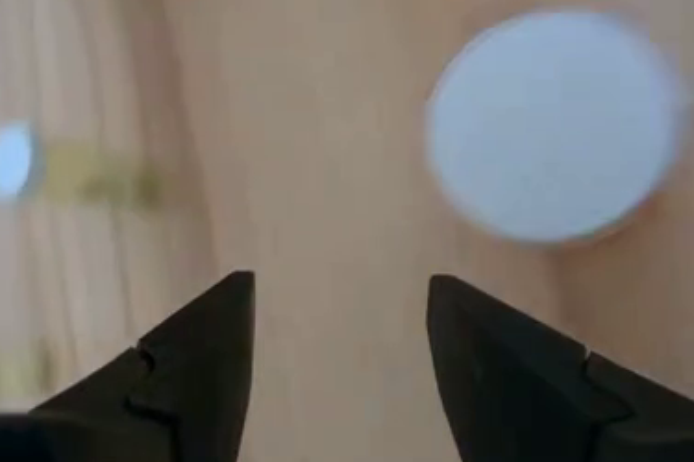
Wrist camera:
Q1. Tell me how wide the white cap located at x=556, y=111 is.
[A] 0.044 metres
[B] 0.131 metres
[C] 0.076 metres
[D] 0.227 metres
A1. A

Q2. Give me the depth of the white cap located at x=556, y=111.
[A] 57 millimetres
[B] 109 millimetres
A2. B

